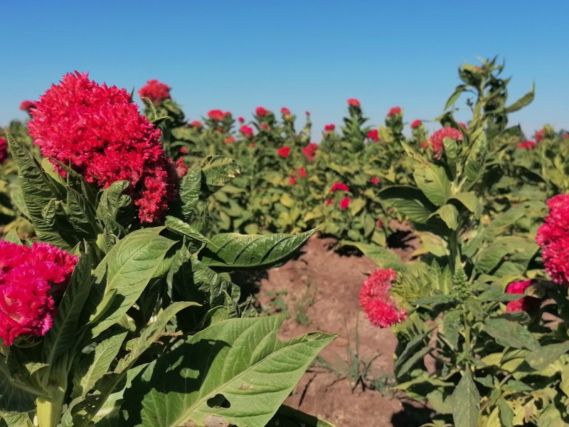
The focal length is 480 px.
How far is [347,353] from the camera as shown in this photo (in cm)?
445

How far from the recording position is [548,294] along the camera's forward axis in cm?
225

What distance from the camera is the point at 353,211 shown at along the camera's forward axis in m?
7.17

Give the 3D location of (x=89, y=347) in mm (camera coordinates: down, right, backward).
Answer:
(373, -544, -1329)

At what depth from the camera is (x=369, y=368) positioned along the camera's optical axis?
404cm

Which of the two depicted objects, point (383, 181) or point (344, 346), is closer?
point (344, 346)

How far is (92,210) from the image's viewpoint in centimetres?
129

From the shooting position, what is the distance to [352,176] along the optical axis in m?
7.77

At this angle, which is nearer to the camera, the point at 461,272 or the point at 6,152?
the point at 461,272

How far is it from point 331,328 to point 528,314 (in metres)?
2.90

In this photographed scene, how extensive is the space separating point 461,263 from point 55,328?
2150 millimetres

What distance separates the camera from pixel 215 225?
20.8 feet

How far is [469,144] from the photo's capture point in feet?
8.51

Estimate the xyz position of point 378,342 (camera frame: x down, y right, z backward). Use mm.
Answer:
(1237, 903, -4570)

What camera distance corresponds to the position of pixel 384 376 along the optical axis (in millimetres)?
3727

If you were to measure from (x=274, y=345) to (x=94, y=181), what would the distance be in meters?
0.65

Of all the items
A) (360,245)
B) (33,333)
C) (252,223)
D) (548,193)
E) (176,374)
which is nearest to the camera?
(33,333)

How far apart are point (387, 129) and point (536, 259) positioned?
4.06m

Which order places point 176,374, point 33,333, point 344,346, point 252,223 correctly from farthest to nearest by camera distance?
point 252,223 > point 344,346 > point 176,374 > point 33,333

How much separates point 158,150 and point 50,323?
1.72 ft

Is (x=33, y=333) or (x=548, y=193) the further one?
(x=548, y=193)

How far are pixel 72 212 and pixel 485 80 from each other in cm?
264

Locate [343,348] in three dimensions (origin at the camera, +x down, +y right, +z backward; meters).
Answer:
(1.30, 0.57, -4.60)
